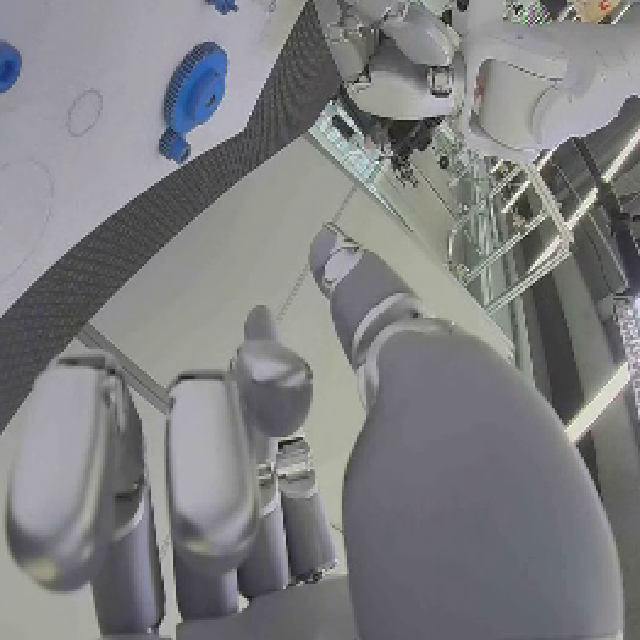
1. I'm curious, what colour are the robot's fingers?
The robot's fingers are grey.
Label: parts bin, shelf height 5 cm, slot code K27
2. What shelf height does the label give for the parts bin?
5 cm
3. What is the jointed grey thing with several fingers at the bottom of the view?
A robot hand
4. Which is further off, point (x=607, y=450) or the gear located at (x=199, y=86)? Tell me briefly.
It would be point (x=607, y=450).
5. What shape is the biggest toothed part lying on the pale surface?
It is round, with teeth around its edge.
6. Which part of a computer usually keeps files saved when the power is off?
The storage drive
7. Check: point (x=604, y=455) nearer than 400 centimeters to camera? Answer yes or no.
Yes.
